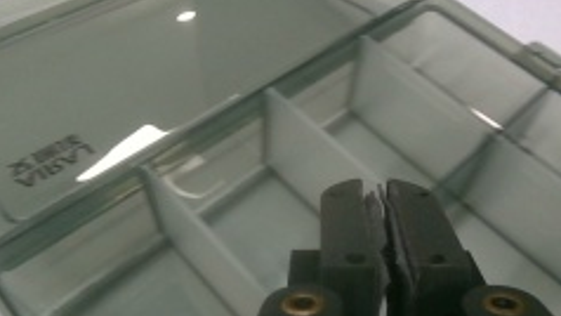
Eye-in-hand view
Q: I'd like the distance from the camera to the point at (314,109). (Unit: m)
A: 0.215
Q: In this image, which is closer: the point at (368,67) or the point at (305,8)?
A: point at (368,67)
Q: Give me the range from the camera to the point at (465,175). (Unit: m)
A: 0.180
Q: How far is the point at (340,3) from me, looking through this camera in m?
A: 0.269
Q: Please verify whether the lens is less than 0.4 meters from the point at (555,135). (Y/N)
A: Y
